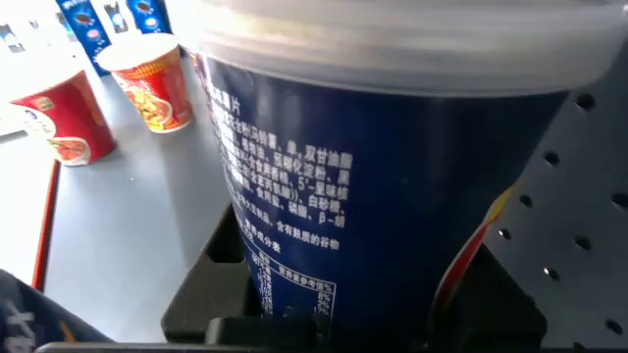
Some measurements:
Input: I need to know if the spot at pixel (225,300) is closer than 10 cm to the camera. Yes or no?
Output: yes
